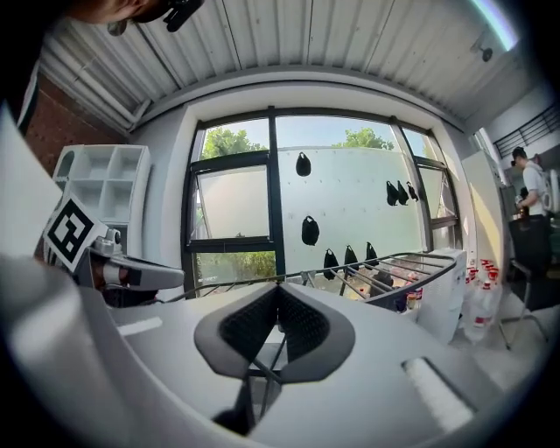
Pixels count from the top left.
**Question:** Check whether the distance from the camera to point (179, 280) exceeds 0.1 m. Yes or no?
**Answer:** Yes.

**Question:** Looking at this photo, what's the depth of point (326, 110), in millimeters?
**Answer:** 1258

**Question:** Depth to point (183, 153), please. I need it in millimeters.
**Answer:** 1090

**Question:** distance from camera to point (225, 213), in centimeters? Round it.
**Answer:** 124

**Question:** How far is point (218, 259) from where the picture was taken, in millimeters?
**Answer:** 1178

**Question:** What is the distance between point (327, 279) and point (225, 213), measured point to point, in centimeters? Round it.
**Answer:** 113

